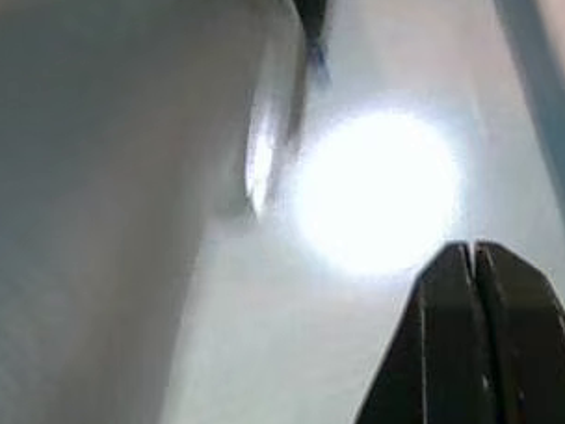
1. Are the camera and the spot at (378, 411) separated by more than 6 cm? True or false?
True
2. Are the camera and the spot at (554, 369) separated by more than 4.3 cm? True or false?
True
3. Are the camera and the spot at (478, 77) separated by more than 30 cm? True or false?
True
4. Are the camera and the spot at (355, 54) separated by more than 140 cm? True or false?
False
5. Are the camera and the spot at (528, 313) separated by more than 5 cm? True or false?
True
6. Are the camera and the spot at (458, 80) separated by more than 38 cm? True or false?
True
